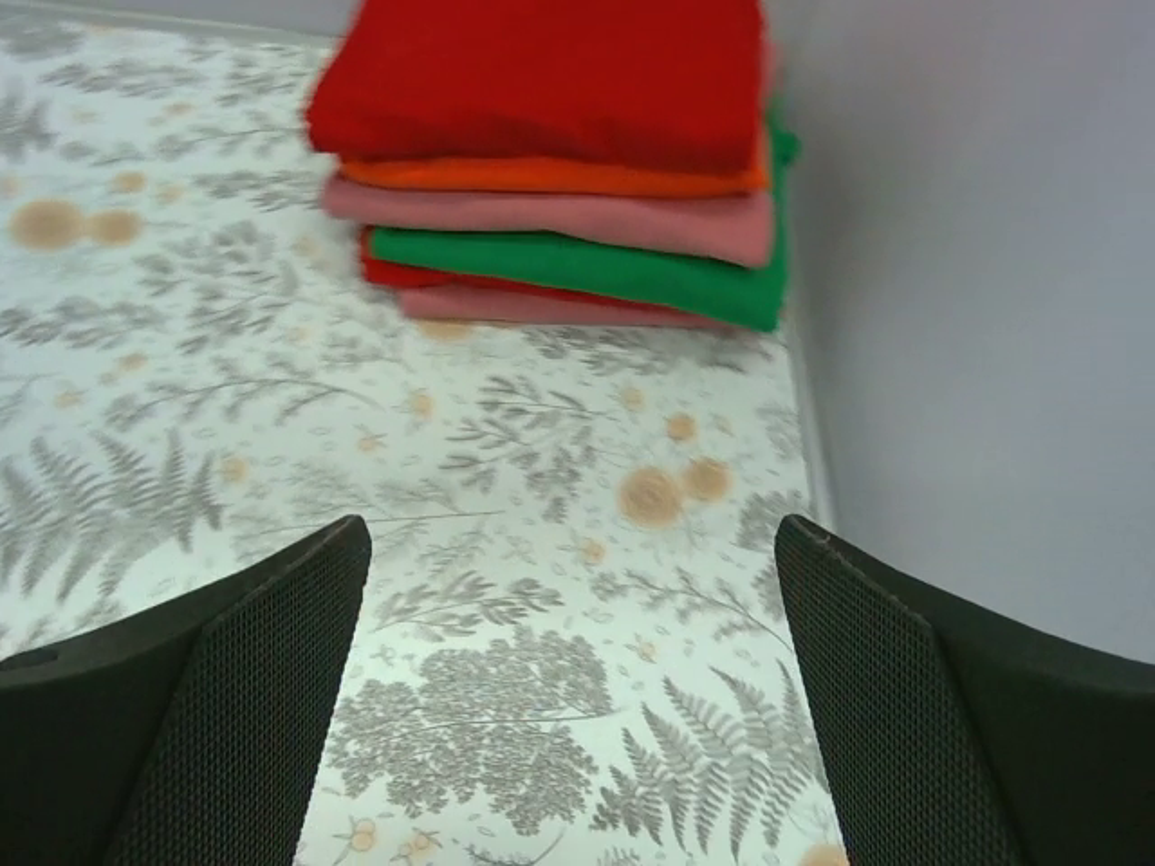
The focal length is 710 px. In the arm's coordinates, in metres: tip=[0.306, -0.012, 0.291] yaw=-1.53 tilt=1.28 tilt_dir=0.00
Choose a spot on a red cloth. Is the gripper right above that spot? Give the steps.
Red cloth: at (610, 82)
Where the gripper would land: (502, 665)
Offset right in the image ~ 0.035 m
Offset up in the image ~ 0.284 m
Image right, in the arm's axes = (cos(yaw), sin(yaw)) = (cos(-1.53), sin(-1.53)) = (0.041, -0.999)
Image up, in the arm's axes = (-sin(yaw), cos(yaw)) = (0.999, 0.041)
Move = offset right * image right + offset up * image up = 0.035 * (0.041, -0.999) + 0.284 * (0.999, 0.041) = (0.285, -0.023) m
Target = tip + move = (0.306, -0.012) + (0.285, -0.023) = (0.591, -0.035) m
Distance to move = sqrt(0.285**2 + (-0.023)**2) = 0.286 m
Lined up (within 0.02 m)? 0.286 >= 0.02, so no
